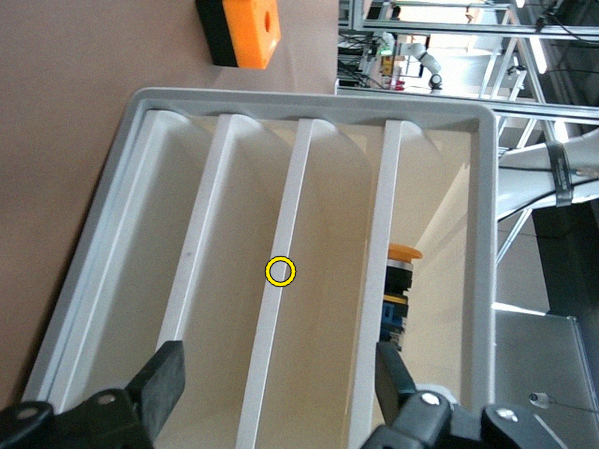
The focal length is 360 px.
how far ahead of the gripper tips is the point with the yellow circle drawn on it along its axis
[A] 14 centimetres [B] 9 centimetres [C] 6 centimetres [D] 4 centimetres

[B]

